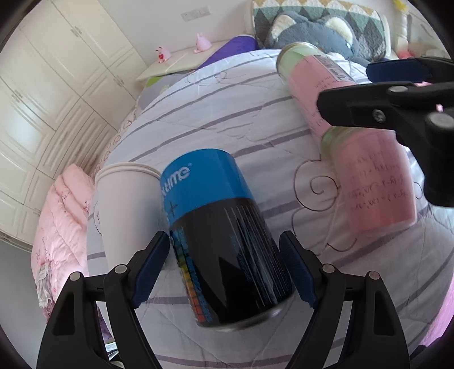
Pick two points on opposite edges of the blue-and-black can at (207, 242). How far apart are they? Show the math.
True size ≈ 5.6 cm
Endpoints: (175, 255), (265, 222)
Size in the image = √((265 - 175)² + (255 - 222)²) = 96 px
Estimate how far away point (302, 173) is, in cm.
14.1
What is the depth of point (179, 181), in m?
0.107
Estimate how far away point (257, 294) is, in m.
0.071
